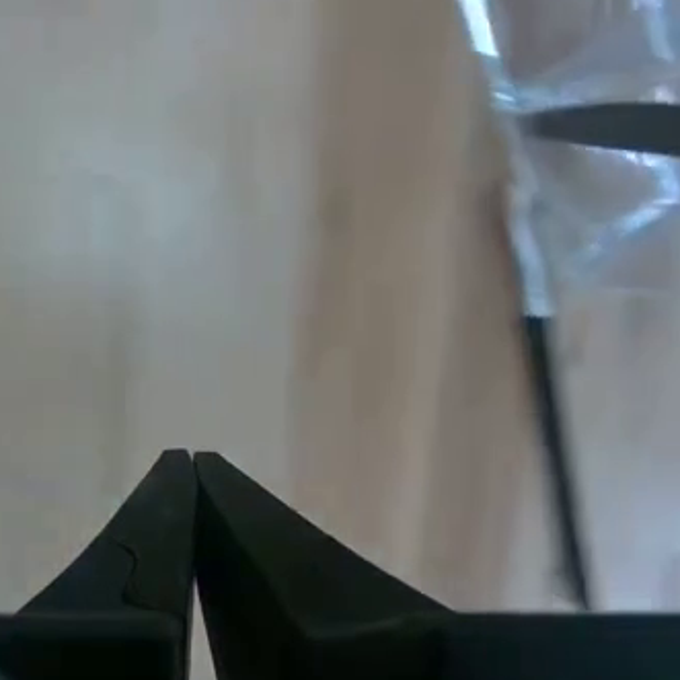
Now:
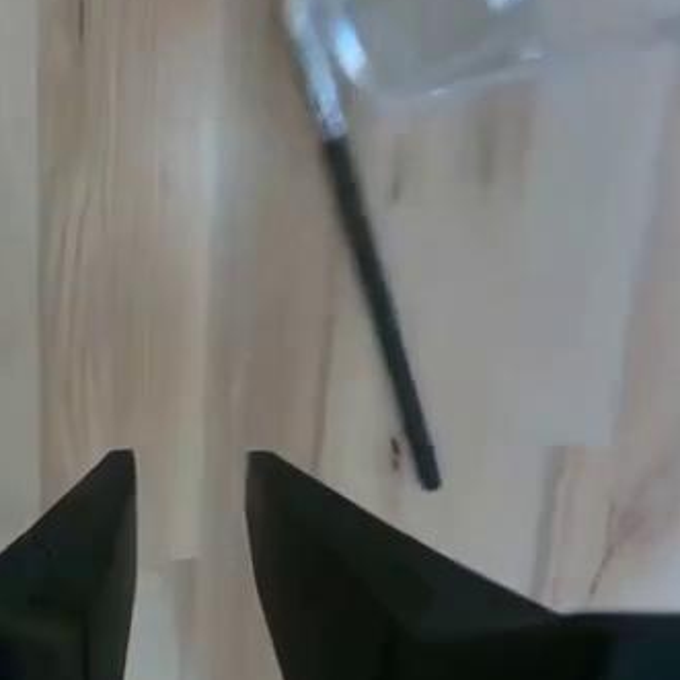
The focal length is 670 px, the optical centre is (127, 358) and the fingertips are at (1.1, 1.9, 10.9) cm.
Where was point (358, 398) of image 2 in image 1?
[532, 527]
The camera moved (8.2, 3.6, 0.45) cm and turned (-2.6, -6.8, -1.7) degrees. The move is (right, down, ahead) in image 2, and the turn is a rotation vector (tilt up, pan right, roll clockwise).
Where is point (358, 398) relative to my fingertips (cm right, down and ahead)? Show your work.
Same point in image 1: (532, 527)
Lens distortion: small
Corrected for the turn = (532, 527) rotated by (2.6, 6.8, 1.7) degrees = (639, 522)
Shift in x = 639 - 358 = 281 px
Pixels from centre = 639 - 127 = 512 px
Depth = (focal length * move right - pixels from centre * move ahead) / shift = (670 * 8.2 - 512 * 0.45) / 281 = (5494 - 230.4) / 281 = 5263.6 / 281 = 18.7 cm
Right of the camera = (x - centre x) * depth / focal length = (358 - 127) * 18.7 / 670 = 6.4 cm
Down from the camera = (y - centre y) * depth / focal length = (398 - 358) * 18.7 / 670 = 1.1 cm
From the fingertips = (right, down, depth) - fingertips = (6.4, 1.1, 18.7) - (1.1, 1.9, 10.9) = (5.3, -0.8, 7.8) cm
Between the fingers? no
